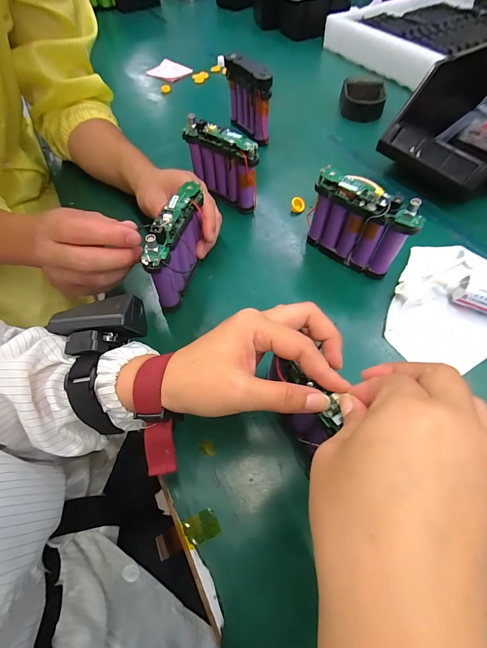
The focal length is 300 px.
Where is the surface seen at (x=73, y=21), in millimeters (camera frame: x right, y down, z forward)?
(-233, -411, 411)

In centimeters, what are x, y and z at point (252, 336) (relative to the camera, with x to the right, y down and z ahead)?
(0.5, 0.9, 18.6)

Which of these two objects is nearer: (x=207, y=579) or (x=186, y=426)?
(x=207, y=579)

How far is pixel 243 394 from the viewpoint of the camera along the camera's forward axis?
0.169 meters

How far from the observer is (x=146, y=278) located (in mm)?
372

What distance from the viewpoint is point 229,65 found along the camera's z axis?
0.496m

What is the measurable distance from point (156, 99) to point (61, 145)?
0.345 metres

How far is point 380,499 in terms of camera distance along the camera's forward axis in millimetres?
97

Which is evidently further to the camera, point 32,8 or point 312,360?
point 32,8

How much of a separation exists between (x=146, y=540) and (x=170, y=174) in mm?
478

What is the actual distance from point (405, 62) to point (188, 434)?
87.7 centimetres

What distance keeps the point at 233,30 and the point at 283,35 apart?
168 millimetres

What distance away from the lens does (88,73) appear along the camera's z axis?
445 mm

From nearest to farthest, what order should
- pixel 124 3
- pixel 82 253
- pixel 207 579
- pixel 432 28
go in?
pixel 207 579
pixel 82 253
pixel 432 28
pixel 124 3

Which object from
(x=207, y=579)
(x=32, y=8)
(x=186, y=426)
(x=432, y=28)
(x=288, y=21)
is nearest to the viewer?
(x=207, y=579)

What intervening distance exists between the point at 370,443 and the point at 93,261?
24.9 cm

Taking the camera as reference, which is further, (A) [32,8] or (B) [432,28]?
(B) [432,28]

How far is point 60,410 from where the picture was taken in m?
0.201

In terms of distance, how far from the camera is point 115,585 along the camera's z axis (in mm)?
311

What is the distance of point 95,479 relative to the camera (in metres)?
0.352

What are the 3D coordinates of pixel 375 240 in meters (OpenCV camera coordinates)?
(0.143, -0.089, 0.332)

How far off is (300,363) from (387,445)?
0.276ft

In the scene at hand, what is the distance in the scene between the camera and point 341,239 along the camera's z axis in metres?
0.361
